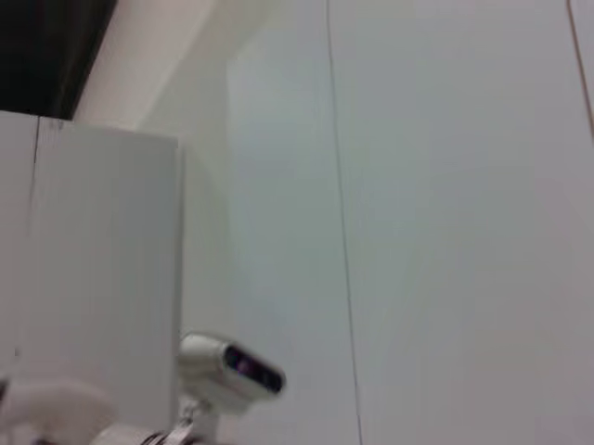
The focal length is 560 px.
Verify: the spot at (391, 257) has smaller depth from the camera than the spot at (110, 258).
yes
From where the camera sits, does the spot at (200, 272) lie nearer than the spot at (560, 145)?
no
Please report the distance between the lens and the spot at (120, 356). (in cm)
123 centimetres
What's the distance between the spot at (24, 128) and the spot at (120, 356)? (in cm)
55 centimetres
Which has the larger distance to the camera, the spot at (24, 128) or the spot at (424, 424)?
the spot at (24, 128)
